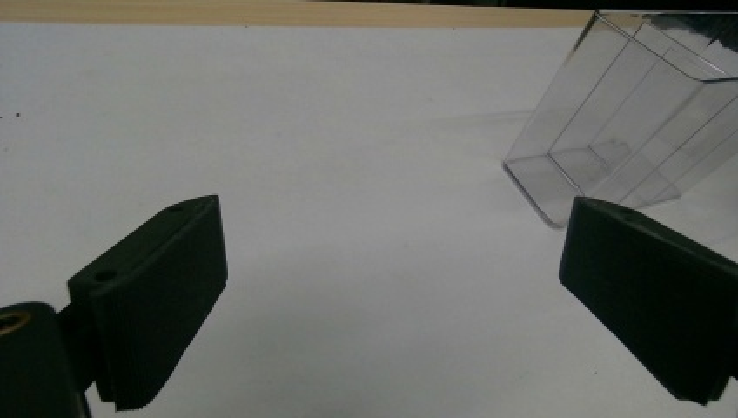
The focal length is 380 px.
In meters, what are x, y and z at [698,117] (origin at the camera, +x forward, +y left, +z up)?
(0.173, -0.152, 0.042)

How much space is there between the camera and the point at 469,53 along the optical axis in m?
0.35

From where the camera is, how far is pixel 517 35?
0.39 m

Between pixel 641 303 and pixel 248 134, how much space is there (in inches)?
8.34

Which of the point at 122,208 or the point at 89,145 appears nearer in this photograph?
the point at 122,208

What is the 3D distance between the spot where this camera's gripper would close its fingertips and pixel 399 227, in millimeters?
96

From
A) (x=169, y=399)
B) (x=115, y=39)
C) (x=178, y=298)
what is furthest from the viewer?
(x=115, y=39)

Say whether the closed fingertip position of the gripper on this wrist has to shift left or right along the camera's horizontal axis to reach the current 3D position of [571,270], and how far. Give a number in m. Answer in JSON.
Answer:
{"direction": "right", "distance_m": 0.043}

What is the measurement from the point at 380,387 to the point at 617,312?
0.10 meters

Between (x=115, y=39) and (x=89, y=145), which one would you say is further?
(x=115, y=39)

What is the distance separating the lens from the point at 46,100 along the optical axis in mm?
218

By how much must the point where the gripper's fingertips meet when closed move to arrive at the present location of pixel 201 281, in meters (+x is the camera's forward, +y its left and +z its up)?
(-0.030, 0.046, -0.014)

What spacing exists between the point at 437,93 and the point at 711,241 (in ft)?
0.69

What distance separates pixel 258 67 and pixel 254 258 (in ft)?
0.54

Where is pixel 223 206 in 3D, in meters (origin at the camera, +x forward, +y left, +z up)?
(0.195, 0.075, 0.002)

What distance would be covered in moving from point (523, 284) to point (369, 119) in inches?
5.71

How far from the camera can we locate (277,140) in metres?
0.23

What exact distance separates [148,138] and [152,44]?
102mm

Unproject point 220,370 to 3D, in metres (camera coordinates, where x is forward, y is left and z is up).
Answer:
(0.146, 0.058, -0.062)

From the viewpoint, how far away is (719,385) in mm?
65

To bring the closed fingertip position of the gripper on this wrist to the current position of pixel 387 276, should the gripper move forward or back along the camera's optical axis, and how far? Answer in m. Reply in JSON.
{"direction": "forward", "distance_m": 0.075}

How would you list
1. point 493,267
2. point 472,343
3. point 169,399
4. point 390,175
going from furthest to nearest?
1. point 390,175
2. point 493,267
3. point 472,343
4. point 169,399

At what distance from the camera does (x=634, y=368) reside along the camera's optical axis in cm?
17.8

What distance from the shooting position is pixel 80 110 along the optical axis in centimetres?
21.8

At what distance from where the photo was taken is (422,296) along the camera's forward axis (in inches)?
7.18

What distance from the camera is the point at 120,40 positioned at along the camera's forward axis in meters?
0.27

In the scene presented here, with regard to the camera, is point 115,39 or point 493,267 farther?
point 115,39
